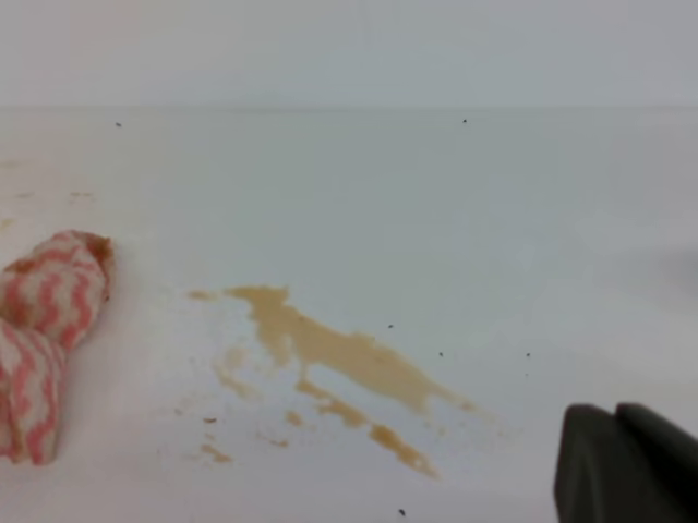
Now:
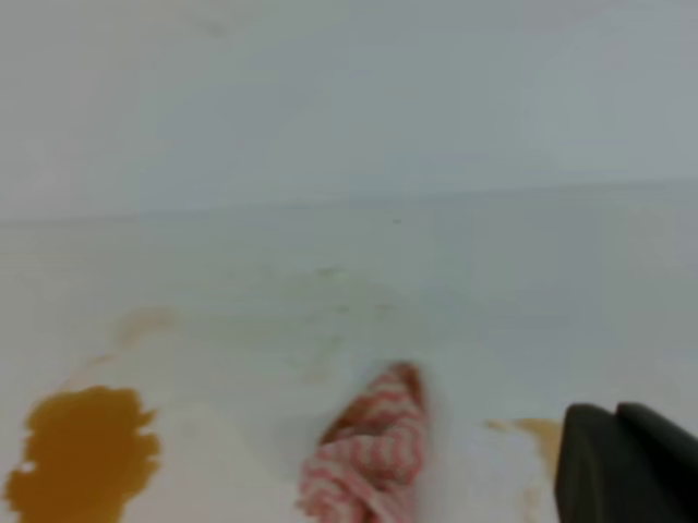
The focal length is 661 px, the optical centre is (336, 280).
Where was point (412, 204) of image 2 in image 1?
[121, 105]
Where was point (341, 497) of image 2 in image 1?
out of view
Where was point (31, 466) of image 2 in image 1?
out of view
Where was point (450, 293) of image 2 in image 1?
[158, 178]
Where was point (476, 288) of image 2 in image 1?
[189, 175]
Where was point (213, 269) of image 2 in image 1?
out of view
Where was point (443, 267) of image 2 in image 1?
[151, 158]
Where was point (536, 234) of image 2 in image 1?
[261, 138]
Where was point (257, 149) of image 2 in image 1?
out of view
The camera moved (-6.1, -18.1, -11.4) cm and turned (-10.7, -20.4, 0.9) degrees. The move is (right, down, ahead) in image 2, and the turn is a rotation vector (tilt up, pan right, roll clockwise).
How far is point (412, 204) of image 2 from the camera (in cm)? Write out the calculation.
Same point in image 1: (121, 105)
Lens distortion: small
With the camera's turn undone = (121, 105) rotated by (10.7, 20.4, -0.9) degrees = (354, -22)
Parallax in y = -22 − 204 = -226 px
Pixels from centre = -22 − 280 = -302 px
Depth = (focal length × move down − pixels from centre × move ahead) ÷ parallax = (661 × (-18.1) − (-302) × (-11.4)) ÷ (-226) = (-11964.1 − 3442.8) ÷ (-226) = -15406.9 ÷ (-226) = 68.2 cm
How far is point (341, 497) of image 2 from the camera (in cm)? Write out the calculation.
Same point in image 1: out of view, so can't triangulate
Depth ≈ 38.5 cm
